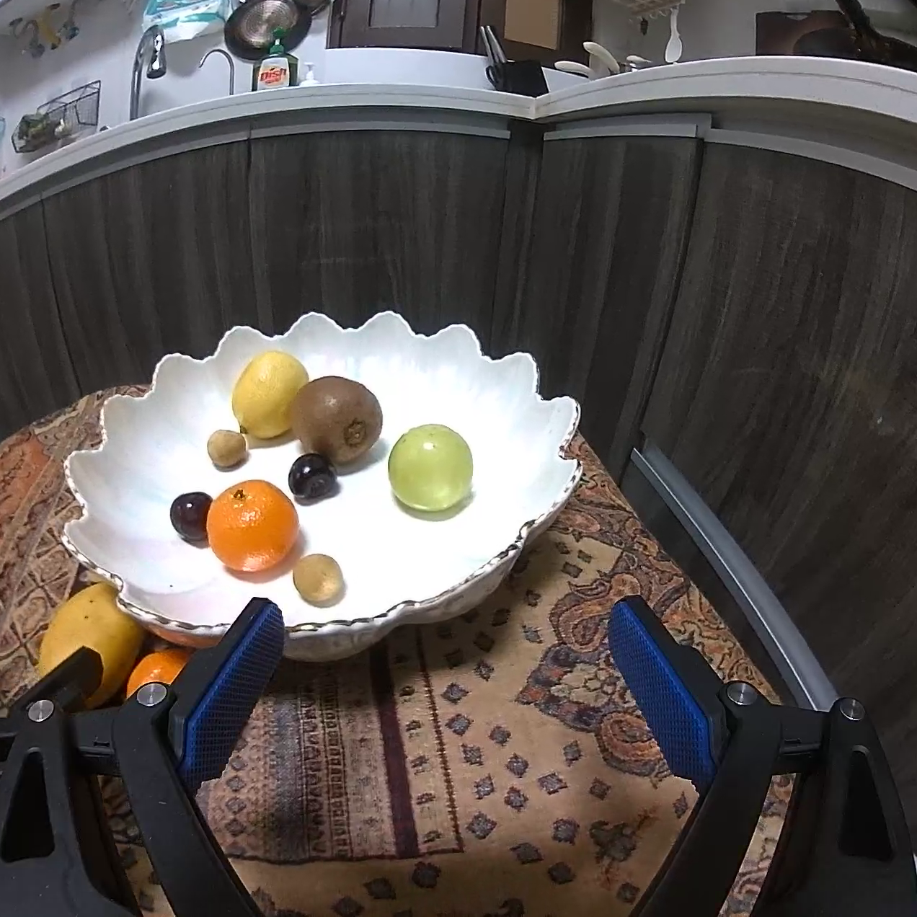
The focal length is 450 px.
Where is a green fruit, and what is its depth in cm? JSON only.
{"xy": [432, 466], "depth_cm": 23.2}
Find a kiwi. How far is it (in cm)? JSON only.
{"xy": [336, 417], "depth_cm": 25.3}
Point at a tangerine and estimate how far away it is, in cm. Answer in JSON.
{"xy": [251, 521], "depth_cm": 19.3}
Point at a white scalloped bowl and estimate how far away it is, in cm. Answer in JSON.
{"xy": [408, 566], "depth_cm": 22.2}
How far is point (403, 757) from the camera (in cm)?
14.8
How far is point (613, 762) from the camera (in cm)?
14.4
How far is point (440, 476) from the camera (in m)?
0.233
